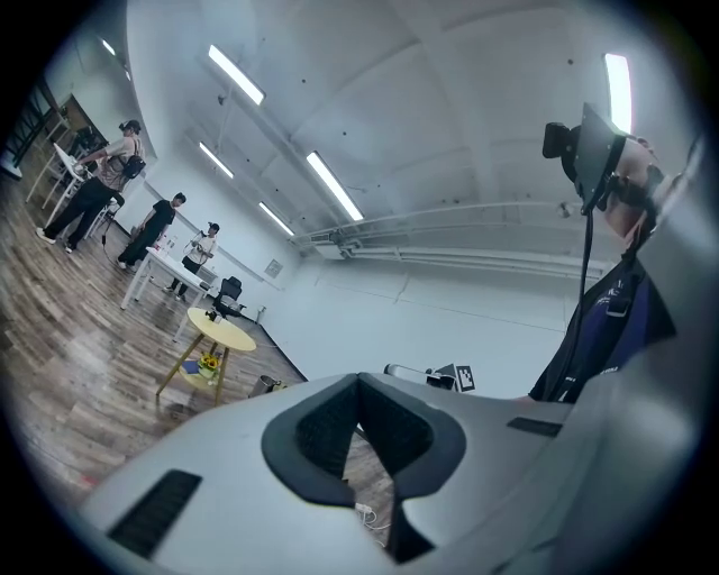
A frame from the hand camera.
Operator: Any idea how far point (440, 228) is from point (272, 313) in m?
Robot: ~6.0 metres
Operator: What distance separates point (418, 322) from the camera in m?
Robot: ~2.8 metres
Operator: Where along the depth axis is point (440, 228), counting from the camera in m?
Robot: ~3.0 metres
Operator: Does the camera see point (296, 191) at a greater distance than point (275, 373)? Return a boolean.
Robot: true
